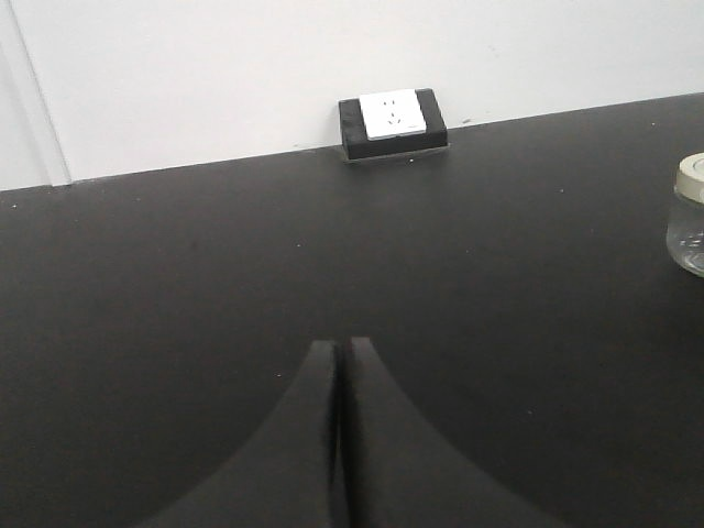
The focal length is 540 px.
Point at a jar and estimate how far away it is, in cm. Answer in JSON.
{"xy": [688, 215], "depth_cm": 40.4}
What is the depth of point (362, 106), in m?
0.817
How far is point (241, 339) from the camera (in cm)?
40.8
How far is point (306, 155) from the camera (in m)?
0.839
